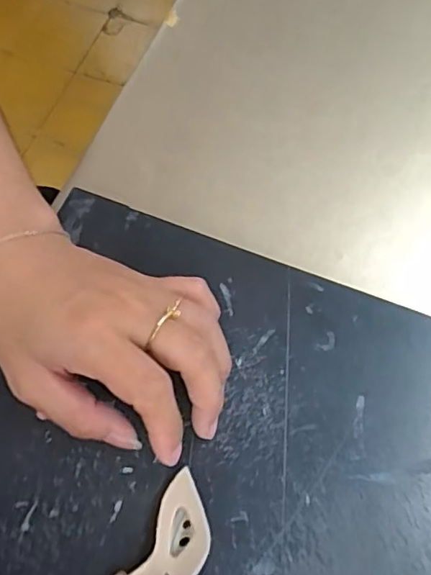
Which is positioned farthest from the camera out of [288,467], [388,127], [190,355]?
[388,127]

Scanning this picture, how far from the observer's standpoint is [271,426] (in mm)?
289

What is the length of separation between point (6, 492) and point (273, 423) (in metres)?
0.138

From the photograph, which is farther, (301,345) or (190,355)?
(301,345)

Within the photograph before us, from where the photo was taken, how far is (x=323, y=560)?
0.270 metres

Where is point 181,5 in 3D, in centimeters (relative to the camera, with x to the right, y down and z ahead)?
(-2.8, -23.1, 40.4)

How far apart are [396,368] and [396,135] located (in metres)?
0.170

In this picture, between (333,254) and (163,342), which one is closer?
(163,342)

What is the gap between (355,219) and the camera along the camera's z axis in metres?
0.339

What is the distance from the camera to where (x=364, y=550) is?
26.9 cm

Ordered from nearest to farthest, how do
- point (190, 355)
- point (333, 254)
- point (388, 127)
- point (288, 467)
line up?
point (190, 355)
point (288, 467)
point (333, 254)
point (388, 127)

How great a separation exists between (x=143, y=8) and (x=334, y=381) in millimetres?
1297

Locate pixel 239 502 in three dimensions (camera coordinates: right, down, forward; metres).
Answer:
(0.014, 0.104, 0.282)

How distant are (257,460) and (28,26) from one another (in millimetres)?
1432

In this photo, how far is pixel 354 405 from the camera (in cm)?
28.6

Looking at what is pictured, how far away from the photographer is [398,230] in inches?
13.09

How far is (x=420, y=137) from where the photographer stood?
1.153ft

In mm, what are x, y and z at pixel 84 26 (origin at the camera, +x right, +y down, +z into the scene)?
(-339, -678, 1314)

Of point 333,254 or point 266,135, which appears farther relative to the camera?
point 266,135

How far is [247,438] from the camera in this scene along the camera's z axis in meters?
0.289

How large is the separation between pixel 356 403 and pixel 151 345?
0.114m

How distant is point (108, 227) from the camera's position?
33.3cm

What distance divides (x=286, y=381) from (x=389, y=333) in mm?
63
